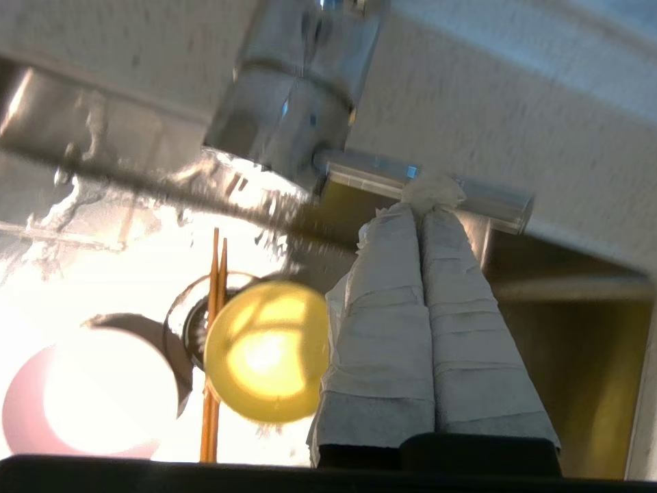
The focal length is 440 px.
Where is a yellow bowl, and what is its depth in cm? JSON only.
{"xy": [267, 351], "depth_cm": 40.5}
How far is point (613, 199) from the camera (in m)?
0.278
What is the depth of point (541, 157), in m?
0.265
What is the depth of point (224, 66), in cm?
22.0
